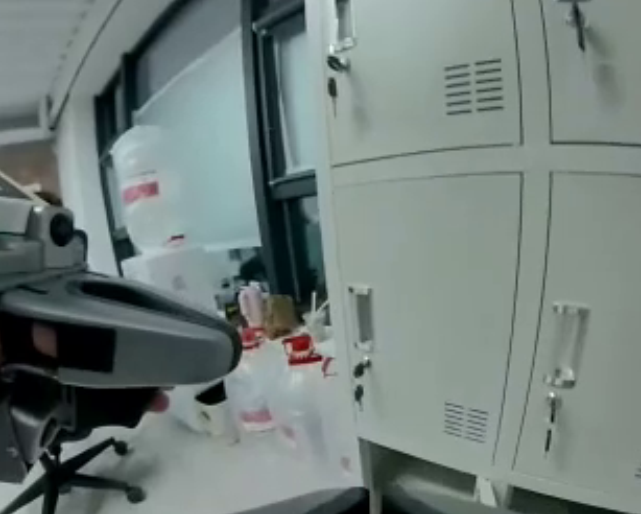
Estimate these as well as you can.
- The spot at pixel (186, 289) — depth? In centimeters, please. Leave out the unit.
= 140
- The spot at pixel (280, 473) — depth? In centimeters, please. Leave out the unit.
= 105
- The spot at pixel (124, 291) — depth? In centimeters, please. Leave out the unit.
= 17
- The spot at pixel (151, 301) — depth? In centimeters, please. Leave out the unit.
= 17
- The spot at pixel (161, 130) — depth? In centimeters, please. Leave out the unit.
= 139
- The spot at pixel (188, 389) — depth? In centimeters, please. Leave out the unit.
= 133
